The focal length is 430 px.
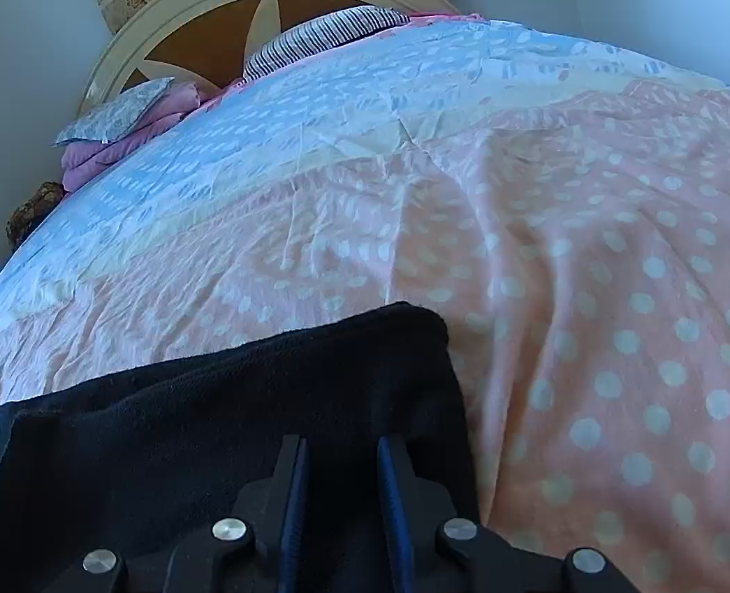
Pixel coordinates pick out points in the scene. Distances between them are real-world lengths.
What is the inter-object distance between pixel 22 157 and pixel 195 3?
1.166m

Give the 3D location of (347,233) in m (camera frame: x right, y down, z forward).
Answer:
(-0.009, -0.035, 0.234)

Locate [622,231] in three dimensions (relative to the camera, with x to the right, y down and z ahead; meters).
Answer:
(0.102, -0.028, 0.147)

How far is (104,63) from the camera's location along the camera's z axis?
1420 millimetres

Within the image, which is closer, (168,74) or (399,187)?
(399,187)

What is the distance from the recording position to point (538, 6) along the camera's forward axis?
1489 mm

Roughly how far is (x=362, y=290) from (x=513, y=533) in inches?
4.48

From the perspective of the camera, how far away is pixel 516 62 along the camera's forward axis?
1.477 ft

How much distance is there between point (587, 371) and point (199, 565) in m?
0.116

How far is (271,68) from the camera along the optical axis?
1.316 metres

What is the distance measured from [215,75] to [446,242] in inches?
69.74

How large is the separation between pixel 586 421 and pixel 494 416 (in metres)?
0.028

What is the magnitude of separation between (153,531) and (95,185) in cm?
128.8

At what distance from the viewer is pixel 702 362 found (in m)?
0.104

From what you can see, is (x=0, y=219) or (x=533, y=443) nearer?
(x=533, y=443)

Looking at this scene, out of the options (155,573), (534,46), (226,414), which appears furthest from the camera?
(534,46)

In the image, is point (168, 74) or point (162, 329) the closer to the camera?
point (162, 329)

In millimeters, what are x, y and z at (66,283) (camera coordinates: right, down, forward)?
(-380, -24, 452)

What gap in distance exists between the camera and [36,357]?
12.72 inches

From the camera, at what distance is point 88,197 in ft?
3.182

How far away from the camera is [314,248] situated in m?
0.236

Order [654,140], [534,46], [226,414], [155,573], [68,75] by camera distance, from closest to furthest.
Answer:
[155,573] < [226,414] < [654,140] < [534,46] < [68,75]

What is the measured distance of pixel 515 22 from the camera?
1.535 m
